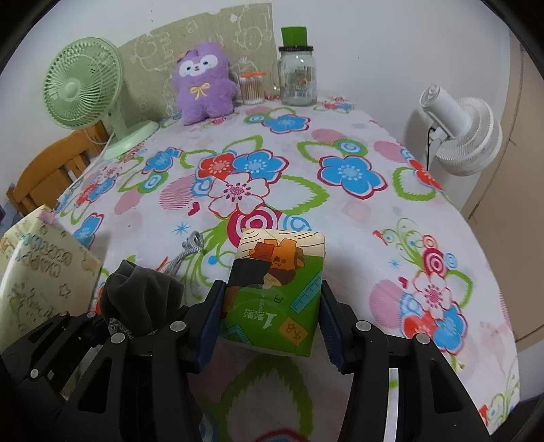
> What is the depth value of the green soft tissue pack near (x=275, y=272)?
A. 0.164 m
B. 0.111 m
B
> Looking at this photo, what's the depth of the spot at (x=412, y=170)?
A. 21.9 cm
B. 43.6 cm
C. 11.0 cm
A
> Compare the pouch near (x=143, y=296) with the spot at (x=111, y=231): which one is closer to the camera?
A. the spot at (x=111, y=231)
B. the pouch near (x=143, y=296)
B
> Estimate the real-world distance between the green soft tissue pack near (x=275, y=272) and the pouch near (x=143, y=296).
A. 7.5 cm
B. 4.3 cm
A
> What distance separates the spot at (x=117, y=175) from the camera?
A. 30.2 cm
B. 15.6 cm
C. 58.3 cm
A
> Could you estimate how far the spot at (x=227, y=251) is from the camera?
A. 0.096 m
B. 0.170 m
B
